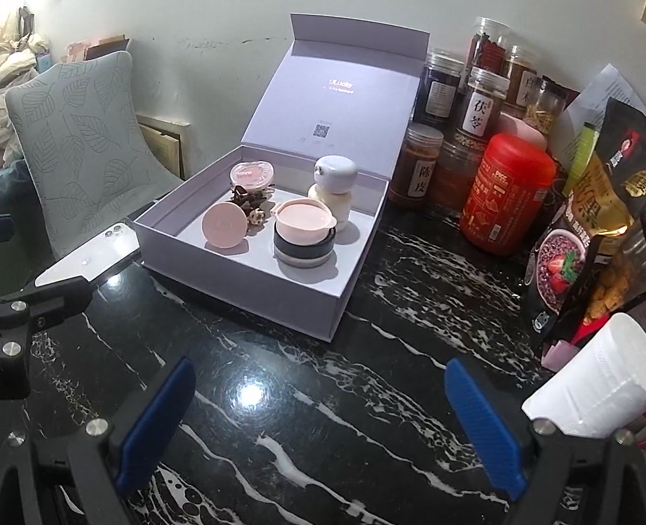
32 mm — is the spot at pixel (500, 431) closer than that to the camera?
No.

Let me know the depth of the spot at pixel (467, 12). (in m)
Approximately 0.399 m.

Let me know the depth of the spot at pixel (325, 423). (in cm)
The camera is 23.4 cm from the spot at pixel (325, 423).

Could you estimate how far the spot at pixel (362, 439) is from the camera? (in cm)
The spot at pixel (362, 439) sits about 22.7 cm away.

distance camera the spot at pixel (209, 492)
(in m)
It's 0.179 m away.

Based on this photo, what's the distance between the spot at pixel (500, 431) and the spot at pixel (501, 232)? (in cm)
About 38.6 cm, straight-line.

